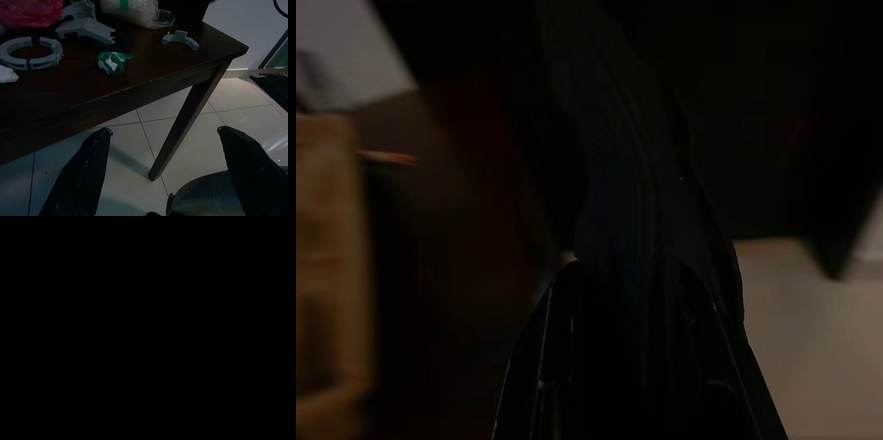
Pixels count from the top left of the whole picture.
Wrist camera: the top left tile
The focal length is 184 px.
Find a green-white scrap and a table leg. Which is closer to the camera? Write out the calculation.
Green-white scrap: pixel (113, 61), depth ≈ 24.3 cm
Table leg: pixel (180, 126), depth ≈ 59.1 cm
Comparison: 24.3 < 59.1
Closer to the camera: green-white scrap
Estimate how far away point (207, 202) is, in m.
0.33
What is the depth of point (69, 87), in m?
0.22
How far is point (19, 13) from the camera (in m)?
0.25
